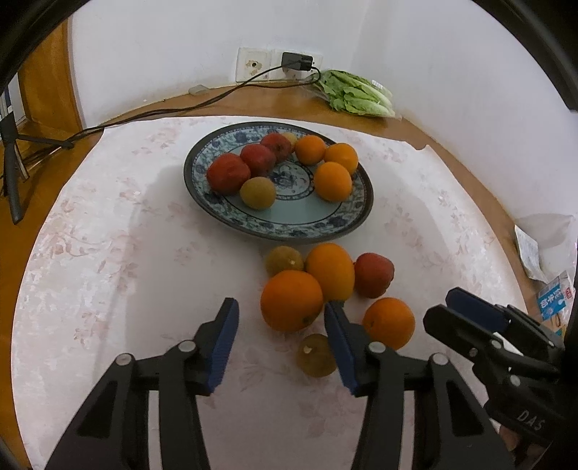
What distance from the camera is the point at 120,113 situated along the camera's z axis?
0.27 meters

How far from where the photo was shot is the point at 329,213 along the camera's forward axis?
0.18 meters

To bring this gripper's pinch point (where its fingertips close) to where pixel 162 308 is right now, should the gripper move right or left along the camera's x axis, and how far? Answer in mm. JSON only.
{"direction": "left", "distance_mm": 72}

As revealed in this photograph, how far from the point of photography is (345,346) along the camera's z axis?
0.08 meters

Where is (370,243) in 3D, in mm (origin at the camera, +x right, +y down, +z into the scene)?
(78, -4, 181)

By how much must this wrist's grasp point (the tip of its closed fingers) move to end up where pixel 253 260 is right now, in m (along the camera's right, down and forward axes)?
(-0.018, -0.026, 0.021)

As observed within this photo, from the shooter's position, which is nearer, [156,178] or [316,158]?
[156,178]

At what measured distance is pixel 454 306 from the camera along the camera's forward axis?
126 millimetres

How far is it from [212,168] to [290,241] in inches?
3.18

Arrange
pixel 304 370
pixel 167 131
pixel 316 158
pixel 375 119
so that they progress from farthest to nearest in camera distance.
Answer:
pixel 375 119 > pixel 167 131 > pixel 316 158 > pixel 304 370

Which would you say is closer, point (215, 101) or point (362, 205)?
point (362, 205)

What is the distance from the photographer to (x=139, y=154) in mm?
198

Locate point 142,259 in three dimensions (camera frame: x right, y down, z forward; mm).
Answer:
(-97, 8, 135)

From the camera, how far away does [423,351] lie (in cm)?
13.1

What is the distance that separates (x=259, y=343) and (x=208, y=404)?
0.05 meters

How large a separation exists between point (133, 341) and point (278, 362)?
88 millimetres

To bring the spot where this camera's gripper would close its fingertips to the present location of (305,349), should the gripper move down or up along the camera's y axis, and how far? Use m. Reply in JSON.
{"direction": "down", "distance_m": 0.019}

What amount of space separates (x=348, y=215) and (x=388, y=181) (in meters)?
0.12

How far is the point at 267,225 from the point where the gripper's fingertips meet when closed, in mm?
61

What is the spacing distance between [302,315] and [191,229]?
0.10m

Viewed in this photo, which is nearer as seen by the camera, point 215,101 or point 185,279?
point 185,279

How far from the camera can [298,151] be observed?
204 millimetres

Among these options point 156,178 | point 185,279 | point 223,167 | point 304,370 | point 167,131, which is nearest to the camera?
point 304,370

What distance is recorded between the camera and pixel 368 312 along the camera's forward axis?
12.6cm

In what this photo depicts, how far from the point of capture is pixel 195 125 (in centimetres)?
25.0

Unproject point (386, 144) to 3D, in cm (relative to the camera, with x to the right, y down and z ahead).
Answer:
(17.4, -17.0, 30.8)

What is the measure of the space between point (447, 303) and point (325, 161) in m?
0.17
